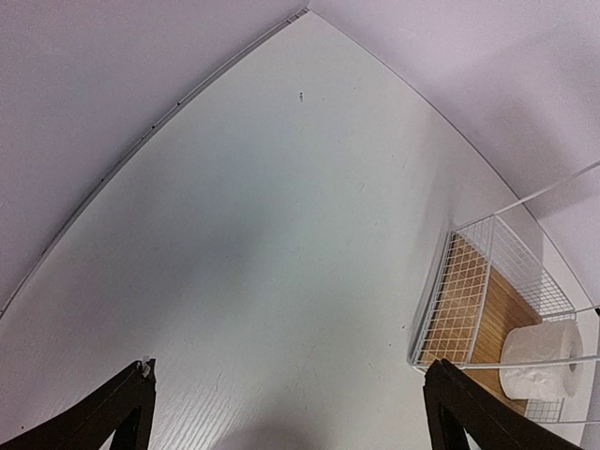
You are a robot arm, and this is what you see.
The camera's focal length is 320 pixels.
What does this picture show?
It shows a wide-angle view past two dark gripper fingers towards a plain pale surface, with a white wire rack holding a white paper roll on the right.
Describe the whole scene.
A mostly bare, pale surface fills the middle of the view, with plain light-coloured surfaces along its upper edges. On the right is a white wire rack with a wood-coloured base holding a white roll of paper. Two dark gripper fingers reach in from the bottom, with nothing visible between them except the pale surface.
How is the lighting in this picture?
The lighting is dim and uneven, with soft shadows across the pale surfaces.
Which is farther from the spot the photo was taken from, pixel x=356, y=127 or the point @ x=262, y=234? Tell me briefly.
The farther one is pixel x=356, y=127.
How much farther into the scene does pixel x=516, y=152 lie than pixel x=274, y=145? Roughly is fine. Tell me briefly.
Estimated 15 centimeters.
